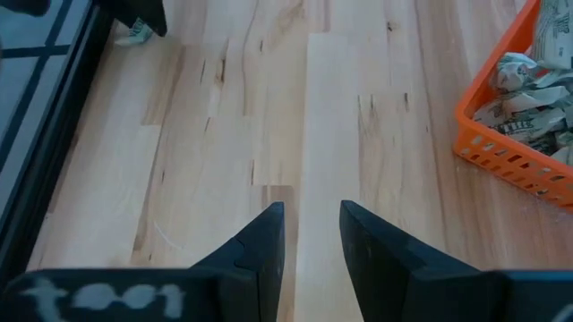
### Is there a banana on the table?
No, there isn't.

### Estimate the distance between the camera and pixel 107,97. Use mm. Roughly is fine. Format: JSON
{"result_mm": 289}

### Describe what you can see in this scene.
A light wooden surface made of joined planks fills most of the view, with dark gripper fingers at the bottom. On the right is an orange plastic basket holding crumpled pieces of printed paper. A dark-framed object runs along the left side, and a small crumpled piece lies near the top left beside something black.

### How far does the camera sit from pixel 265,278? Use mm. Roughly is fine. Format: JSON
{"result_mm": 63}

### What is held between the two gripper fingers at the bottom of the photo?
Nothing, the gripper is empty.

### What's the spatial distance between pixel 260,16 and the point at pixel 501,147? Use mm. Roughly is fine. Format: JSON
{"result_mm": 243}

### Depth of the point at pixel 501,147 from the viewer? Use mm. Roughly is fine. Format: JSON
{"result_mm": 152}

